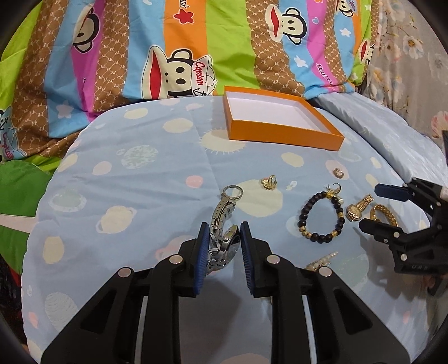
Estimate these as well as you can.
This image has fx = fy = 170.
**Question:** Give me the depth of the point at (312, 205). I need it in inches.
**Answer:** 7 in

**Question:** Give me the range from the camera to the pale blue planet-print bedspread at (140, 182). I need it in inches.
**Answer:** 7 in

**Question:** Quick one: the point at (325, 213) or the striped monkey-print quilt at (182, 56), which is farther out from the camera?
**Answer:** The striped monkey-print quilt at (182, 56)

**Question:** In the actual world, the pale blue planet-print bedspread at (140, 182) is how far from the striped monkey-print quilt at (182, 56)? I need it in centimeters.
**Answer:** 40 cm

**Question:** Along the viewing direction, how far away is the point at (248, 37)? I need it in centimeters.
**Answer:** 41 cm

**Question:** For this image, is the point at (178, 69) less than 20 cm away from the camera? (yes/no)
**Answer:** No

